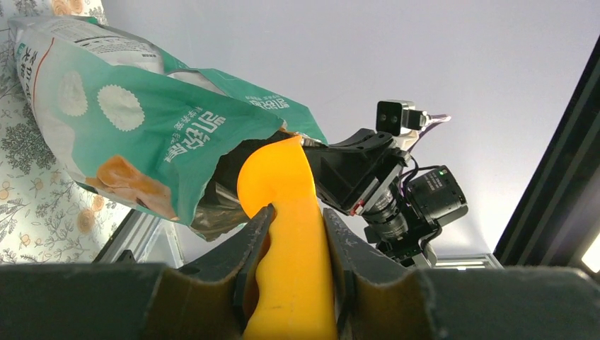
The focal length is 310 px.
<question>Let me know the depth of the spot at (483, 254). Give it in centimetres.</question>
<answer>93.7cm.</answer>
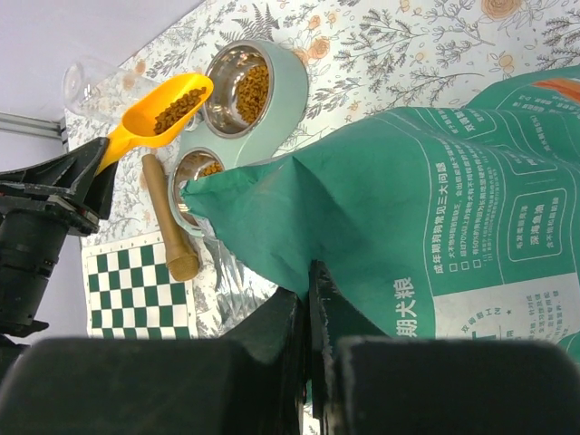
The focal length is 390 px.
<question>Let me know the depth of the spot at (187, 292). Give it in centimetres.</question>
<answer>66.9cm.</answer>
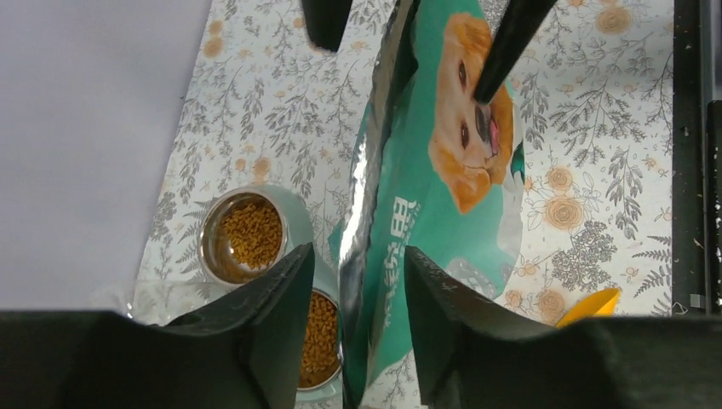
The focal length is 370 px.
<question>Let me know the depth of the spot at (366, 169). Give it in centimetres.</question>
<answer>12.4cm.</answer>
